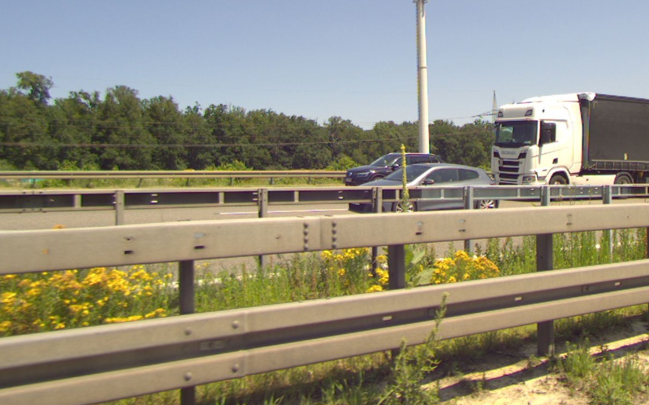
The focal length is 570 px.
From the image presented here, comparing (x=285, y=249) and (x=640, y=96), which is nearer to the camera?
(x=285, y=249)

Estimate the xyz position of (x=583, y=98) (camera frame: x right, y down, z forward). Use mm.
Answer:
(10177, -3919, 21246)

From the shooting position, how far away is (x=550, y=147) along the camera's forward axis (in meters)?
20.8

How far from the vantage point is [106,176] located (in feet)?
95.6

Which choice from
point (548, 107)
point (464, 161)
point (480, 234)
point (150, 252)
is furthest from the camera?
point (548, 107)

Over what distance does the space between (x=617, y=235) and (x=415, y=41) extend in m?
72.7

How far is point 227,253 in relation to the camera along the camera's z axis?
3012 mm

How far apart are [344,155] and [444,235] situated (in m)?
34.0

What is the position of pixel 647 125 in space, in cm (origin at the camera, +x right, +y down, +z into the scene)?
(1366, -307, 2259)

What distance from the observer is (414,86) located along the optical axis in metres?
77.1

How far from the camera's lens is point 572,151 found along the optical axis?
68.7ft

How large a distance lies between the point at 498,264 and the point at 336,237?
3.31 meters

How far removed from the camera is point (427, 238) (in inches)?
140

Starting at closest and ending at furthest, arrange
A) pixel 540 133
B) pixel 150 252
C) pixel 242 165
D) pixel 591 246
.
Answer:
1. pixel 150 252
2. pixel 591 246
3. pixel 540 133
4. pixel 242 165

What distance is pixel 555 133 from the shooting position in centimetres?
2068

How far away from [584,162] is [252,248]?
69.4 ft

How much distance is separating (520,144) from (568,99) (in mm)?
2501

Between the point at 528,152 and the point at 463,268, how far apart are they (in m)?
17.4

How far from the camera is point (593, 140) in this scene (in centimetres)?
2141

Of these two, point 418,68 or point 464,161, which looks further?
point 418,68

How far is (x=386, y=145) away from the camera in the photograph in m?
5.59

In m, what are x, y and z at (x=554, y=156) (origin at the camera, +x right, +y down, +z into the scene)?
(8.74, -1.64, 20.75)

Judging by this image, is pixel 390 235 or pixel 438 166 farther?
pixel 438 166
